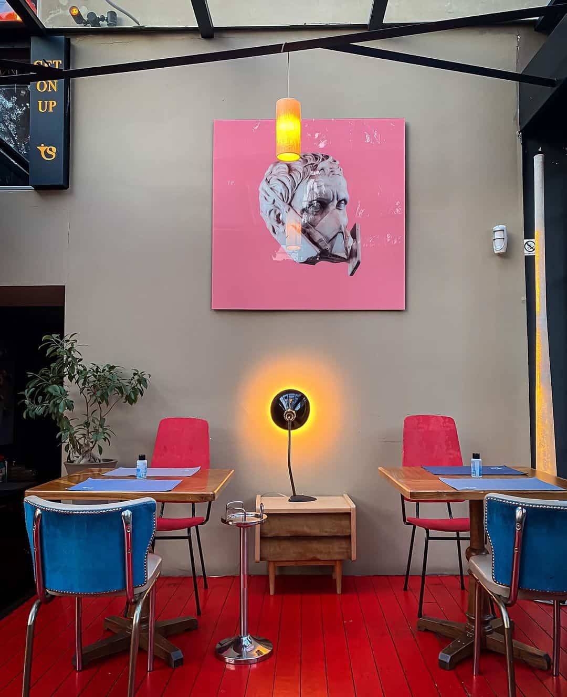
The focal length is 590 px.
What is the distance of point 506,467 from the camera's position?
337 cm

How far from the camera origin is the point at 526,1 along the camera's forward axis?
4043mm

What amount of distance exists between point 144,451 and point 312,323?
61.1 inches

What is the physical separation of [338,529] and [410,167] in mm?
2657

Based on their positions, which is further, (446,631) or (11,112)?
(11,112)

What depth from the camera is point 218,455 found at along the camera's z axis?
14.2 ft

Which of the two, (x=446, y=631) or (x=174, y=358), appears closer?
(x=446, y=631)

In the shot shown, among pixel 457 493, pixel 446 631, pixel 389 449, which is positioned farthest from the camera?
pixel 389 449

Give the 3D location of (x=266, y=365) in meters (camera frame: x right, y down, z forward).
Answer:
(-0.13, 0.13, 4.38)

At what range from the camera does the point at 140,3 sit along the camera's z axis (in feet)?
14.2

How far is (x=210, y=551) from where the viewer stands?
425cm

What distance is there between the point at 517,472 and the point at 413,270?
175 centimetres

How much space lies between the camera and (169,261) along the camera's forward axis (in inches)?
175

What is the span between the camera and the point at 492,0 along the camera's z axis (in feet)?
13.3

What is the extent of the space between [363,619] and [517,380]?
204 centimetres

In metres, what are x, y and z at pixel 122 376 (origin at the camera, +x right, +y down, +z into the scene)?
(-1.19, 0.20, 4.39)

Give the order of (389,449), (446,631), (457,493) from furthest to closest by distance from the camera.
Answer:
(389,449), (446,631), (457,493)

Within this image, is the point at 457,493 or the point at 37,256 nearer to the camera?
the point at 457,493

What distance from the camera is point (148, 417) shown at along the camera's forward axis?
4.38m

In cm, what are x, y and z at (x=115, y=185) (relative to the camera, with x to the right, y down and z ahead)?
(-127, -124, 449)

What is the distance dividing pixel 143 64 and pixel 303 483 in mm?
2936

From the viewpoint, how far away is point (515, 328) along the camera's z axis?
171 inches

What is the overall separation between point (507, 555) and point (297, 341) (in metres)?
2.38
